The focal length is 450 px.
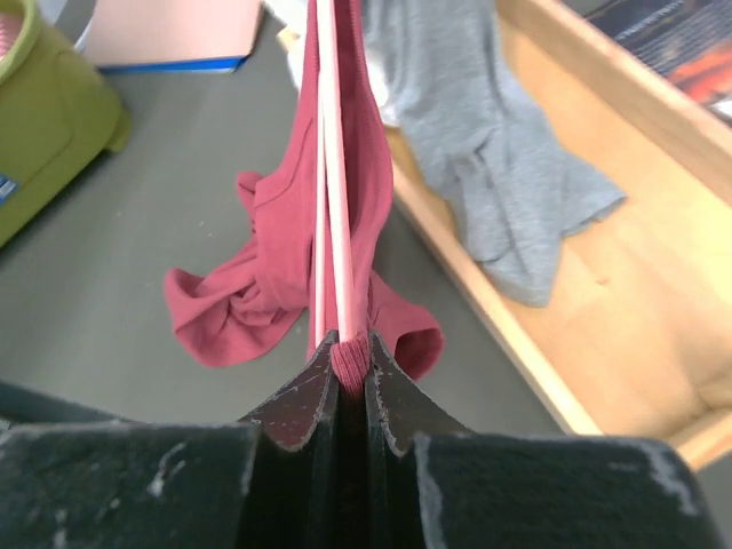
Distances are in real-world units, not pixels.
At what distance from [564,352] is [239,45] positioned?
1.812ft

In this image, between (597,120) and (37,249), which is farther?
(37,249)

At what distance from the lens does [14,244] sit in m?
0.60

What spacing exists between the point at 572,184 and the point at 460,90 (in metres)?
0.13

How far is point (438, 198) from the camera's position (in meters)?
0.44

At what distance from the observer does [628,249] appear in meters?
0.38

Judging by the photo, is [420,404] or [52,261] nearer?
[420,404]

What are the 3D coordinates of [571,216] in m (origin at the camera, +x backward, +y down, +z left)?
(-0.383, -0.053, -0.177)

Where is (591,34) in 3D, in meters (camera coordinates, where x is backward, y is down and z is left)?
(-0.406, -0.223, -0.207)

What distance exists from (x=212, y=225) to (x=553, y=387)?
394 mm

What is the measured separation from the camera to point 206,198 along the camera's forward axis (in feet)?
1.75

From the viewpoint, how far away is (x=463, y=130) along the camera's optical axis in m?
0.43

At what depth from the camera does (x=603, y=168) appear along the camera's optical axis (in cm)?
40.7

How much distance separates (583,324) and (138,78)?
0.67m

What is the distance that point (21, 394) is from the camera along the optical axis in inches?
20.29

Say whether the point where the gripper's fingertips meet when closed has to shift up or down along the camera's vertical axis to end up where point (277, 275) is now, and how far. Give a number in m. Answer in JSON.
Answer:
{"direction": "up", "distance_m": 0.023}

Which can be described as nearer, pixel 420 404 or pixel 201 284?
pixel 420 404

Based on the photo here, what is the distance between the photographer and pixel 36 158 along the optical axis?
0.53 m

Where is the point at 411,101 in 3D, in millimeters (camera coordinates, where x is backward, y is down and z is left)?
(-422, -167, -43)

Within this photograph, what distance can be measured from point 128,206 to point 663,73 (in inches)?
23.69

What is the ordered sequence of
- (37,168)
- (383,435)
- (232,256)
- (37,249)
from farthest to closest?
(37,249), (37,168), (232,256), (383,435)

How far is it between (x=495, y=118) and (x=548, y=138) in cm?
5.7

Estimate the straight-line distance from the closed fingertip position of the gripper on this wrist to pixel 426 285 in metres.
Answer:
0.28

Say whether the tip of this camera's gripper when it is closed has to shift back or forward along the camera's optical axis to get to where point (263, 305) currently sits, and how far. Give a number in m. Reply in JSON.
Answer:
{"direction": "forward", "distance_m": 0.258}

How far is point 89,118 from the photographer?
21.50 inches

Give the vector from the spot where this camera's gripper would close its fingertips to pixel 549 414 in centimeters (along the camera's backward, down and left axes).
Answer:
(-20.8, 8.9, -15.1)

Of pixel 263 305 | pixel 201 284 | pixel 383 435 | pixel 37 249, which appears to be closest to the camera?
pixel 383 435
